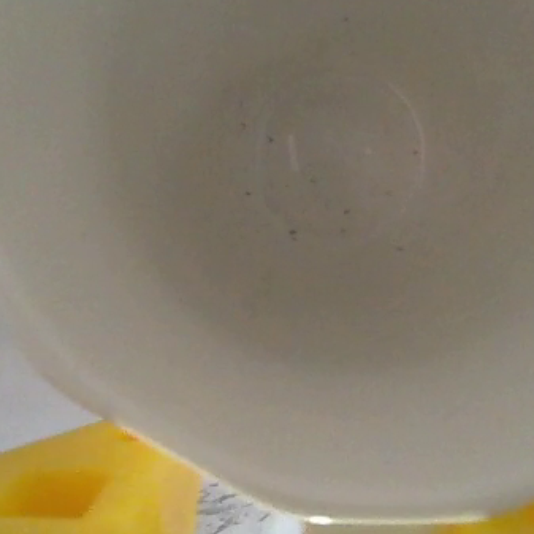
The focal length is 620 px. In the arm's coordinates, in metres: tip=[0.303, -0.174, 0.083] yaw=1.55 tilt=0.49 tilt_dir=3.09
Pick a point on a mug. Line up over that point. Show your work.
Mug: pixel (387, 186)
Where the gripper would land: (304, 347)
Error right in the picture ≈ 0.018 m
Error up in the picture ≈ 0.042 m
Picture right, in the arm's axes = (cos(yaw), sin(yaw)) = (cos(1.55), sin(1.55)) = (0.021, 1.000)
Picture up, in the arm's axes = (-sin(yaw), cos(yaw)) = (-1.000, 0.021)
Move = error right × picture right + error up × picture up = 0.018 × (0.021, 1.000) + 0.042 × (-1.000, 0.021) = (-0.042, 0.019) m
Goal = tip + move = (0.303, -0.174) + (-0.042, 0.019) = (0.261, -0.155) m
Length of the move = √((-0.042)² + 0.019²) = 0.046 m
Lined up before the move (within 0.02 m)? 0.046 ≥ 0.02, so no
